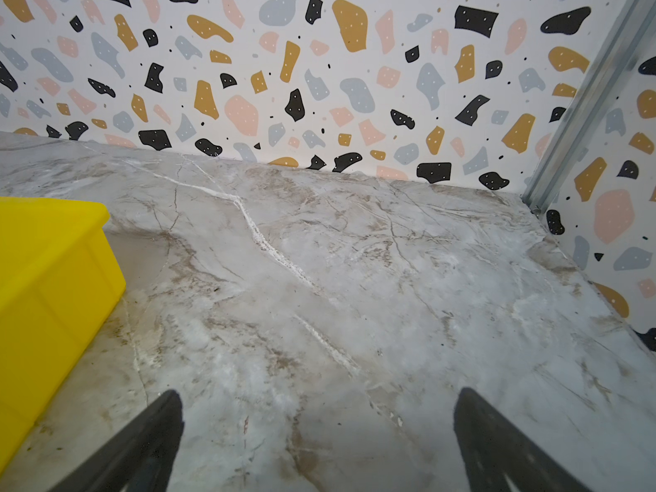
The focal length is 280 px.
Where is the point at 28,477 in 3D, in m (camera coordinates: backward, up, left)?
(-0.144, -0.116, 0.160)

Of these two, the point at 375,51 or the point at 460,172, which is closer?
the point at 375,51

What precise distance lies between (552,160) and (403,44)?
0.276 m

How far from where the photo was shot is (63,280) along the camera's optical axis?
6.75 inches

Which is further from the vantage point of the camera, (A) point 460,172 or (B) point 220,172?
(A) point 460,172

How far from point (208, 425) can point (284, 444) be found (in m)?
0.049

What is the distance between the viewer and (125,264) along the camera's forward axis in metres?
0.264

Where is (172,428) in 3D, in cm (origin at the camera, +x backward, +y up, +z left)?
(-8.8, -5.4, 5.0)

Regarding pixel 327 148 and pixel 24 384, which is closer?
pixel 24 384

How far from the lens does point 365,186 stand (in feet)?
1.385

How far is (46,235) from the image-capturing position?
21.4 cm

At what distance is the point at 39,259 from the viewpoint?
0.516 feet

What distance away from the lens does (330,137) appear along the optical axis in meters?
0.462

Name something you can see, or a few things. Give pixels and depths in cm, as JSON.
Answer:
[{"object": "bin", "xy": [35, 299], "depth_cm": 15.4}]

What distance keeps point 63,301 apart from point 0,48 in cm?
54.0

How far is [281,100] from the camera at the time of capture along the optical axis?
43.8 centimetres

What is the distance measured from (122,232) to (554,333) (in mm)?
435

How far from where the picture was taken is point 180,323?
22.2 centimetres
